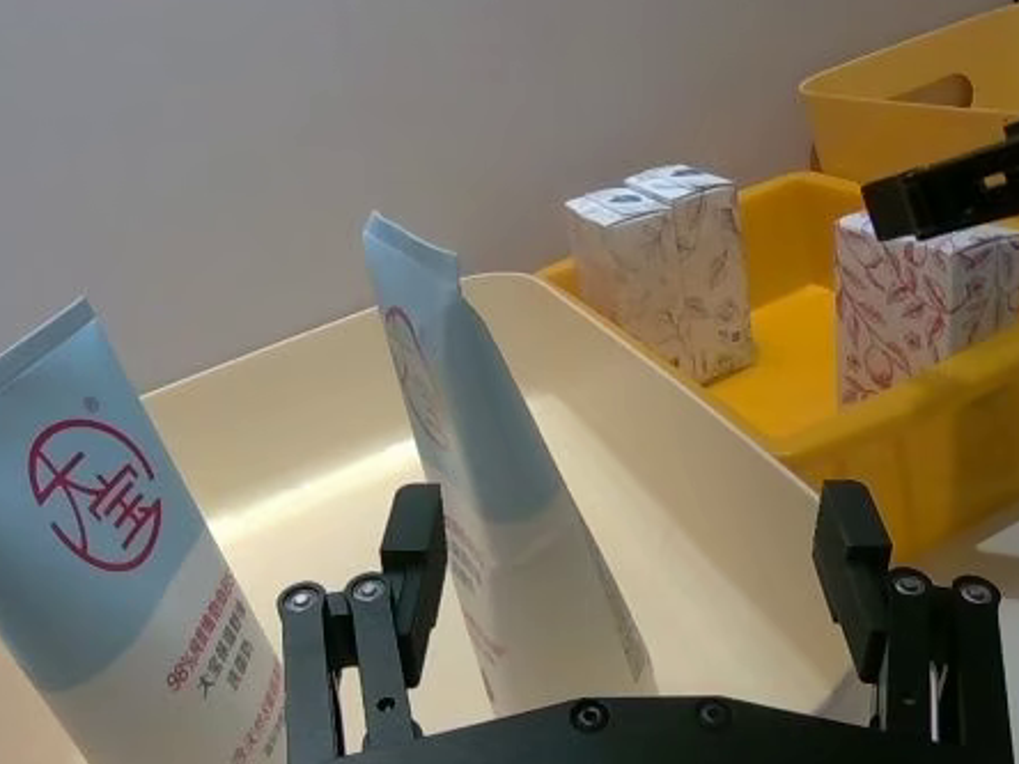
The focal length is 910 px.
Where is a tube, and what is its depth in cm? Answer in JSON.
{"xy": [35, 473], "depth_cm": 19.4}
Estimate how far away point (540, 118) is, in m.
0.478
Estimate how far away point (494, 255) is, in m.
0.491
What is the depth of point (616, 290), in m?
0.423
